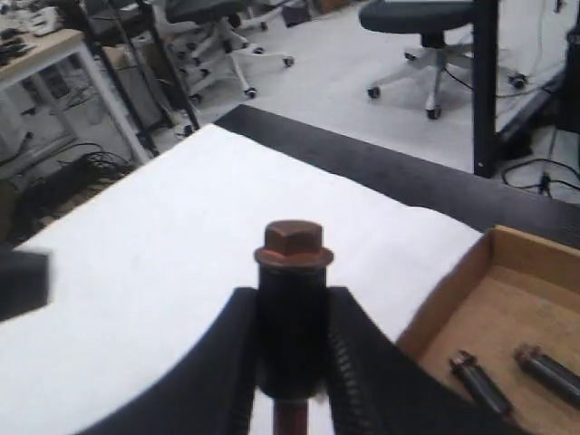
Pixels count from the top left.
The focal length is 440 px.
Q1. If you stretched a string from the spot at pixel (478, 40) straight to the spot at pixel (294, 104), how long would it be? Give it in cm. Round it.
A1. 104

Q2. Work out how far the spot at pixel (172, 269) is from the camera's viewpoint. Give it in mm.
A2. 495

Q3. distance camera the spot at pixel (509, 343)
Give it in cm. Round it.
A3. 33

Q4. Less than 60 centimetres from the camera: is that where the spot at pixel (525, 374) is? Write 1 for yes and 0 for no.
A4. 1

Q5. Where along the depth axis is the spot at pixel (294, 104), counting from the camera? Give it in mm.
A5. 2150

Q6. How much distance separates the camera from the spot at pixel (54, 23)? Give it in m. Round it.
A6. 1.65

